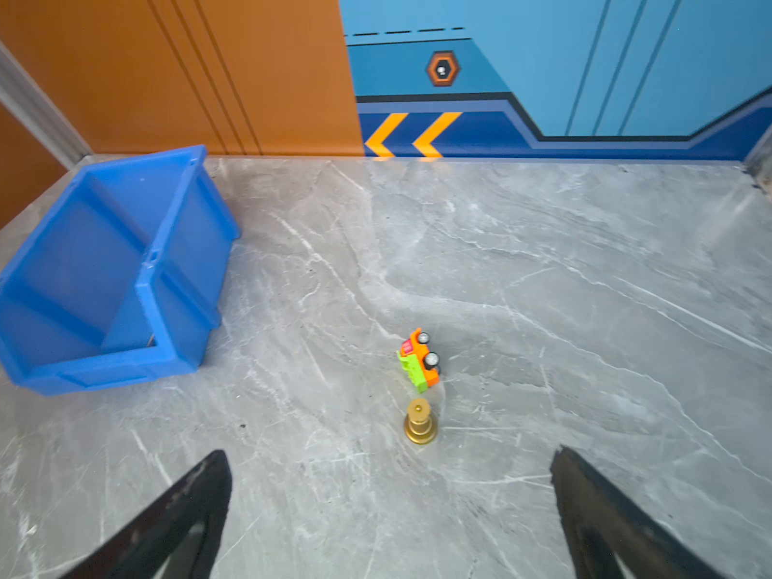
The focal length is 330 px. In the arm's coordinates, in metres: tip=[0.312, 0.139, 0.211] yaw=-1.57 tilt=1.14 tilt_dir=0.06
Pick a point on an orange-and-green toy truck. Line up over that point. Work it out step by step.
Orange-and-green toy truck: pixel (419, 360)
Going straight down, the gripper lands at: (420, 520)
Offset right in the picture ≈ 0.007 m
Offset up in the picture ≈ 0.112 m
Picture right, in the arm's axes = (cos(yaw), sin(yaw)) = (cos(-1.57), sin(-1.57)) = (0.001, -1.000)
Picture up, in the arm's axes = (-sin(yaw), cos(yaw)) = (1.000, 0.001)
Move = offset right × picture right + offset up × picture up = 0.007 × (0.001, -1.000) + 0.112 × (1.000, 0.001) = (0.112, -0.007) m
Goal = tip + move = (0.312, 0.139) + (0.112, -0.007) = (0.424, 0.132) m
Distance to move = √(0.112² + (-0.007)²) = 0.112 m
Lined up before the move (within 0.02 m)? 0.112 ≥ 0.02, so no
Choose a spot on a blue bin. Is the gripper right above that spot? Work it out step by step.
Blue bin: pixel (98, 312)
Going straight down, the gripper lands at: (420, 520)
Offset right in the picture ≈ -0.362 m
Offset up in the picture ≈ 0.190 m
Picture right, in the arm's axes = (cos(yaw), sin(yaw)) = (cos(-1.57), sin(-1.57)) = (0.001, -1.000)
Picture up, in the arm's axes = (-sin(yaw), cos(yaw)) = (1.000, 0.001)
Move = offset right × picture right + offset up × picture up = -0.362 × (0.001, -1.000) + 0.190 × (1.000, 0.001) = (0.190, 0.362) m
Goal = tip + move = (0.312, 0.139) + (0.190, 0.362) = (0.502, 0.501) m
Distance to move = √(0.190² + 0.362²) = 0.409 m
Lined up (within 0.02 m)? 0.409 ≥ 0.02, so no
